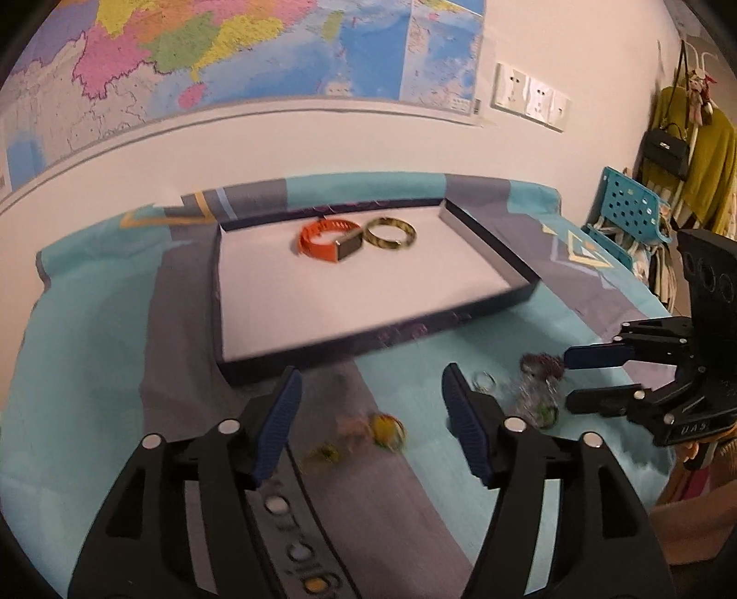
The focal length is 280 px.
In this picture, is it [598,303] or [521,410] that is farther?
[598,303]

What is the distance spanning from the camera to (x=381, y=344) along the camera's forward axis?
0.204 meters

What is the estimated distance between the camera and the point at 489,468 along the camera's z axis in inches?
2.37

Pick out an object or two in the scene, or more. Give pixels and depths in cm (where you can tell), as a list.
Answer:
- small silver ring (485, 381)
- dark beaded bracelet (544, 364)
- clear beaded bracelet (537, 396)
- gold bangle (392, 233)
- blue crate (631, 208)
- white floor (323, 295): 24.6 cm

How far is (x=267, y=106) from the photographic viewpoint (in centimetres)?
27.4

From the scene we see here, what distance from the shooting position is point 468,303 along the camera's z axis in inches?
8.51

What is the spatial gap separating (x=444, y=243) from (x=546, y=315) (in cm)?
15.0

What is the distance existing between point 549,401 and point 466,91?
1.457ft

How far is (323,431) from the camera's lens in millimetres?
160

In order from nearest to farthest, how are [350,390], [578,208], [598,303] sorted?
1. [350,390]
2. [598,303]
3. [578,208]

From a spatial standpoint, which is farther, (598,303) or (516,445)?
(598,303)

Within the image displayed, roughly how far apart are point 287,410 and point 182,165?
34.7 centimetres

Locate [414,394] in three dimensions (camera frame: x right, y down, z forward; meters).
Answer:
(0.030, 0.067, 0.187)

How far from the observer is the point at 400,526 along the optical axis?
11.9cm

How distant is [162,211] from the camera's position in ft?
0.922

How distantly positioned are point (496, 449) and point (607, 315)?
1.114 feet

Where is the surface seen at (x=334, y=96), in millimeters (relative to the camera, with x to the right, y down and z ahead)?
(-47, -260, 297)

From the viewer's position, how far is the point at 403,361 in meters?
0.207
